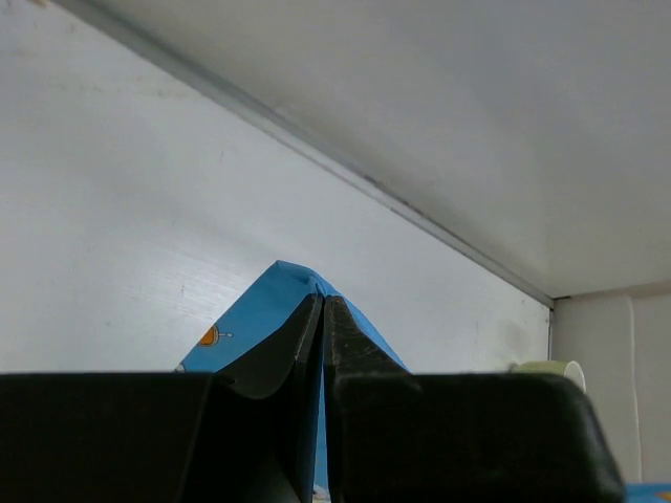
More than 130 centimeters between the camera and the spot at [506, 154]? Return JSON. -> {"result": false}
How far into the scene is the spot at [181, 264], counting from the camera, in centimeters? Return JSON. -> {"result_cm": 46.2}
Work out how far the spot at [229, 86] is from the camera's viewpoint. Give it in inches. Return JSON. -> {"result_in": 21.2}
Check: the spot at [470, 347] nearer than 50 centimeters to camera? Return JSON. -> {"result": false}
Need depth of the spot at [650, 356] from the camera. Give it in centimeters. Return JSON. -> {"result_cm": 80.9}
